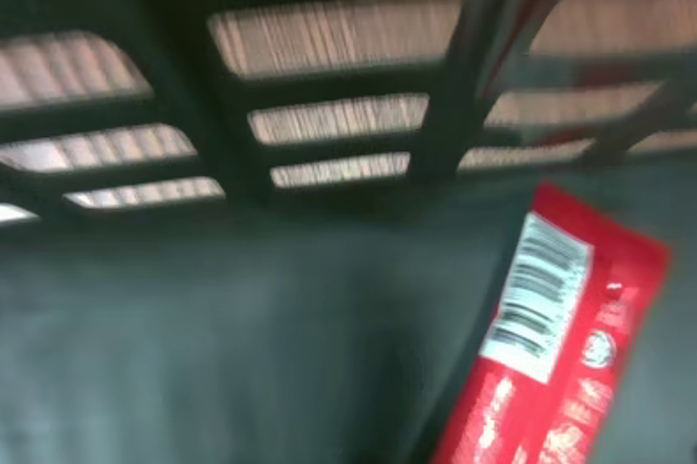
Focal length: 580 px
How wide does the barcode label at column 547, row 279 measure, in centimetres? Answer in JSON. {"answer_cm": 1.5}
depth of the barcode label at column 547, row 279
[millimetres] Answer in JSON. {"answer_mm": 121}
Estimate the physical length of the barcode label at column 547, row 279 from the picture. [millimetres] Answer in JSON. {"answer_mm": 31}
